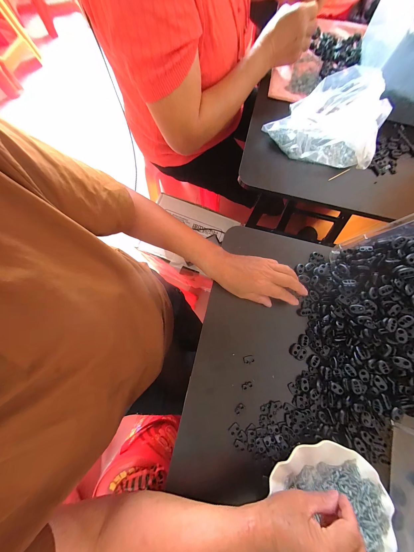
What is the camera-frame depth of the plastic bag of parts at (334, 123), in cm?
39.5
